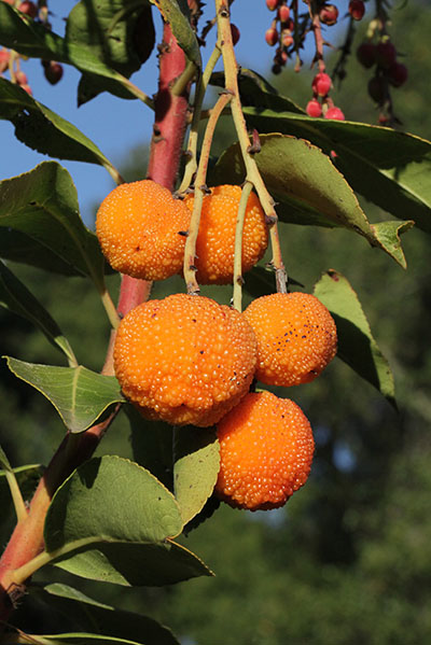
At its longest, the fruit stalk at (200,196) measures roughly 3.2cm.
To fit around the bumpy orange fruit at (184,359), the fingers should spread 2.1cm.
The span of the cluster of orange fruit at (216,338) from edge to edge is 3.3cm.
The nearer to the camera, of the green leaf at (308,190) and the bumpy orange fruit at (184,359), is the bumpy orange fruit.
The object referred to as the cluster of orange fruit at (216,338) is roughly 5.5cm long.
